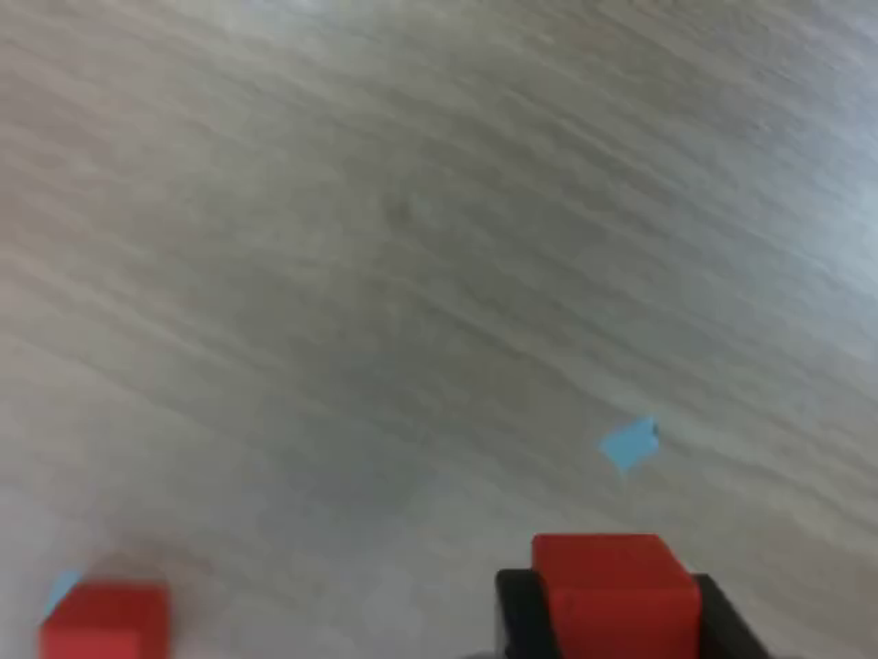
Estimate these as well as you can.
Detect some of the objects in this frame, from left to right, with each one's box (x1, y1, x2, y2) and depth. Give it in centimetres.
blue tape piece: [44, 571, 82, 618], 23.4 cm
blue tape piece: [600, 417, 658, 475], 22.8 cm

